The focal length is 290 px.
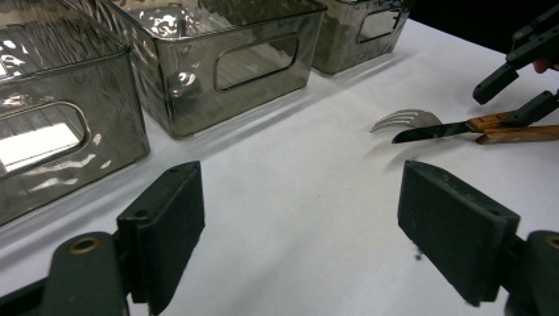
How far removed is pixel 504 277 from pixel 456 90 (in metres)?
0.331

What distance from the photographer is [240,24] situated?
0.329 meters

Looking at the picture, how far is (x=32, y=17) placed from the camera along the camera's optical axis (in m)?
0.263

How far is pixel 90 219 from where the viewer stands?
6.29 inches

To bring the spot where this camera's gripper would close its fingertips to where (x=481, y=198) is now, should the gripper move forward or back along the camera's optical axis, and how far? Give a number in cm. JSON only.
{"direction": "back", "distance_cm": 4.1}

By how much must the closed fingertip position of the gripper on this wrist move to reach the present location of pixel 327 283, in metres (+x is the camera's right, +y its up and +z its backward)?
(0.016, -0.060, -0.039)

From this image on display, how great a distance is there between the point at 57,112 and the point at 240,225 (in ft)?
0.554

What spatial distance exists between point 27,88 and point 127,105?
4.6 cm

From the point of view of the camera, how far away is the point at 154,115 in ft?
0.714

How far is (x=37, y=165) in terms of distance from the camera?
0.143 metres

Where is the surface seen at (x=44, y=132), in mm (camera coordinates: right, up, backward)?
(-165, 18, -198)

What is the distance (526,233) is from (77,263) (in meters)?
0.253

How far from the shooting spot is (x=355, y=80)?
1.044ft

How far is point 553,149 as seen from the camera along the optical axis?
272 millimetres

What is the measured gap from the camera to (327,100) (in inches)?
11.07

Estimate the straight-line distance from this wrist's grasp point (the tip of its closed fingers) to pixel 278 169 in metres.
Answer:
0.095

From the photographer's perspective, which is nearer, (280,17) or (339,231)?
(339,231)

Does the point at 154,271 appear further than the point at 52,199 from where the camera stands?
No

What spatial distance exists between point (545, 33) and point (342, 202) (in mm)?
255

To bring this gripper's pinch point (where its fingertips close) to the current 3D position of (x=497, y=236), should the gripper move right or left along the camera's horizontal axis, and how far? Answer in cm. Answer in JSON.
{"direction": "right", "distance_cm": 4.0}

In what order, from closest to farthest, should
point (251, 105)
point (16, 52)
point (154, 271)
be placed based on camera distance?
1. point (154, 271)
2. point (251, 105)
3. point (16, 52)

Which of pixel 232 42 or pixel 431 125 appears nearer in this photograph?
pixel 232 42

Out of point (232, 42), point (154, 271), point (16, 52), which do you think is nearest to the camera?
point (154, 271)

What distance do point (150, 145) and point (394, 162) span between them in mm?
187

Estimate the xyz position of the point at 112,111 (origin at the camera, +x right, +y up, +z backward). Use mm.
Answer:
(-92, 26, -157)

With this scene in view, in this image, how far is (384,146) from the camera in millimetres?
242

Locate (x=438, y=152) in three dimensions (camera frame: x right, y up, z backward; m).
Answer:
(0.138, 0.005, -0.247)
